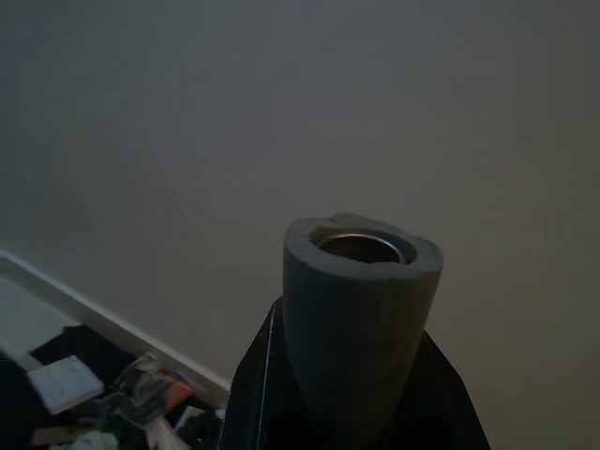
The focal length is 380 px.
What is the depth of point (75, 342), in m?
0.858
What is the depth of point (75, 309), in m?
0.898
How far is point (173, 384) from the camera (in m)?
0.747
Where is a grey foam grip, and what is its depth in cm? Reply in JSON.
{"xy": [354, 314], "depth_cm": 6.0}
